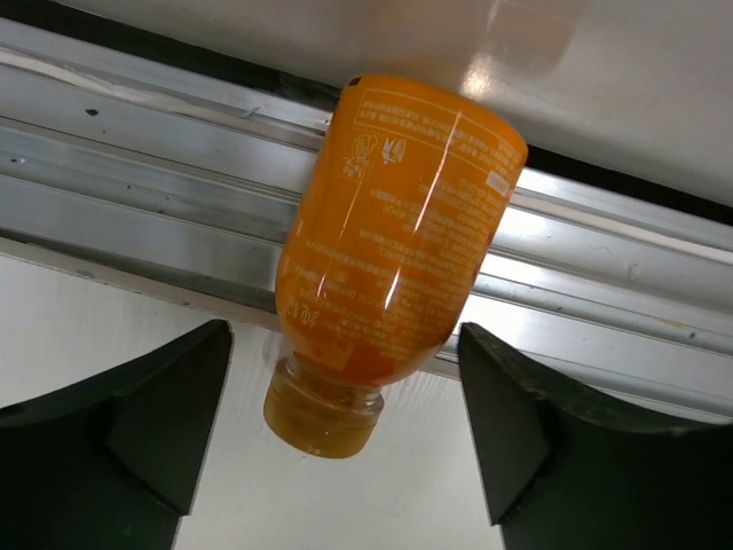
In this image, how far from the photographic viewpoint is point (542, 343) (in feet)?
0.628

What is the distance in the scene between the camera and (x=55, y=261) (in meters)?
0.170

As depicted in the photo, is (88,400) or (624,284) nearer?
(88,400)

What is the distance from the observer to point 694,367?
19.6 centimetres

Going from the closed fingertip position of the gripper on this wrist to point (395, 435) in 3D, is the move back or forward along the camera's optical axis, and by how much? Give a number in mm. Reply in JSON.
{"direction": "forward", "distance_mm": 39}

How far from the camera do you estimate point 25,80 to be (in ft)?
0.535

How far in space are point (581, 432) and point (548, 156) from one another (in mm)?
137

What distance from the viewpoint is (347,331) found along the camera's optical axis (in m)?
0.126

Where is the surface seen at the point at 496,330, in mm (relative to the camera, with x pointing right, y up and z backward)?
(59, -22, -191)

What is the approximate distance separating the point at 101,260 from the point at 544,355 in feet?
0.609

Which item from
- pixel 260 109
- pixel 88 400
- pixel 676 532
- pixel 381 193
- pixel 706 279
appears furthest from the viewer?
pixel 706 279

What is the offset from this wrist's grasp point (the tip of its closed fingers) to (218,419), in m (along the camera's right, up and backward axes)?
(-0.052, -0.041, -0.034)

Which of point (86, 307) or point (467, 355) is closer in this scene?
point (467, 355)

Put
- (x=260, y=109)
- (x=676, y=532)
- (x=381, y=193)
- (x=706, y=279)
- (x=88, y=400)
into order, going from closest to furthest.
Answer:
1. (x=676, y=532)
2. (x=88, y=400)
3. (x=381, y=193)
4. (x=260, y=109)
5. (x=706, y=279)

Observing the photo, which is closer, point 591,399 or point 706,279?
point 591,399

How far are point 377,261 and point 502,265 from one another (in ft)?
0.266

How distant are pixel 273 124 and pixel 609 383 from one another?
17.9cm

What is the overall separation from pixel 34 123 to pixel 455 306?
0.545ft

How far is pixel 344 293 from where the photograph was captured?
0.125 meters

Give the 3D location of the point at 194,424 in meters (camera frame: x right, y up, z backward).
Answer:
(-0.043, -0.038, -0.116)

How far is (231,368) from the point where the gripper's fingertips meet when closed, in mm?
56

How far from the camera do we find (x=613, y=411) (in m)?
0.074

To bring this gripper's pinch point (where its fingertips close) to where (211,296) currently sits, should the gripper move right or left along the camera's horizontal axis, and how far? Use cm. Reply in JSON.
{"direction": "left", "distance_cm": 5.2}

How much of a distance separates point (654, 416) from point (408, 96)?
9.0cm

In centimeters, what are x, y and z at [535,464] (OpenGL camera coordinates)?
(3.3, -3.4, -8.2)

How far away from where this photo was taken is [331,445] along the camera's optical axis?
0.455 ft

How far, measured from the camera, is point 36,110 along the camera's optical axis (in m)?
0.165
